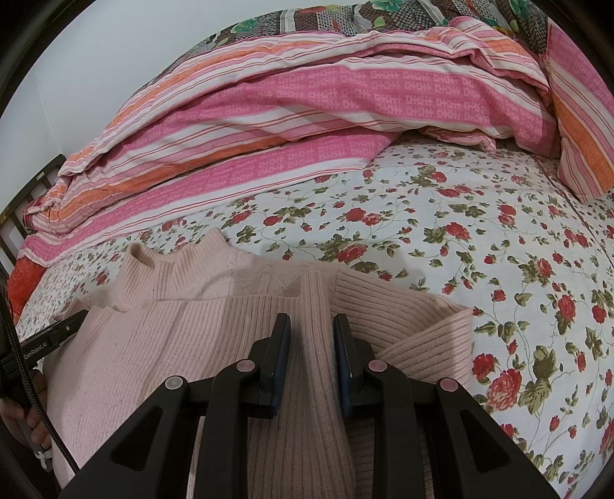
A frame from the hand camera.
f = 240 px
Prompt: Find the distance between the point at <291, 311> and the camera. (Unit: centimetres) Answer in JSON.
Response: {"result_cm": 12.7}

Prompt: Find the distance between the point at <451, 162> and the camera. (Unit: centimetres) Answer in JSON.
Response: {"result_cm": 23.4}

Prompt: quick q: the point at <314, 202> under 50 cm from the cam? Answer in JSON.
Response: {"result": true}

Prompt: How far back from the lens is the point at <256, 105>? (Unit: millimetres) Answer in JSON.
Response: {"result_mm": 249}

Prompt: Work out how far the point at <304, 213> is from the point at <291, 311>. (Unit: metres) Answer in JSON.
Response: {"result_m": 0.115}

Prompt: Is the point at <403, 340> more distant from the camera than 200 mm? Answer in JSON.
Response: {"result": false}

